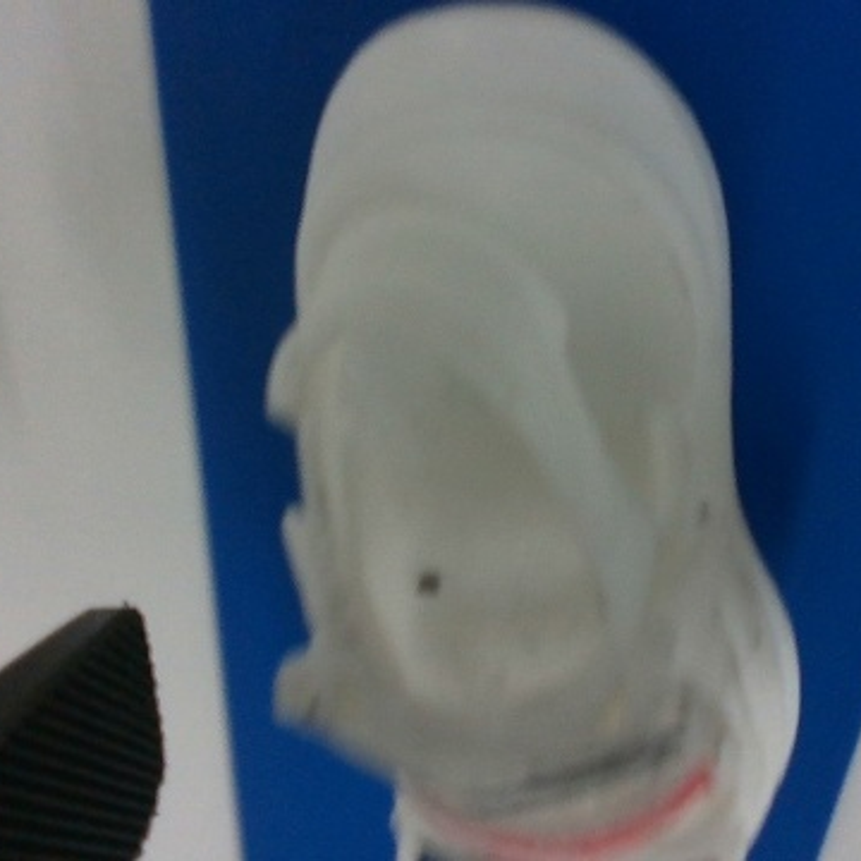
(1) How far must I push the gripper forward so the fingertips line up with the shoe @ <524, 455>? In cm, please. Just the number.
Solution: 1.7
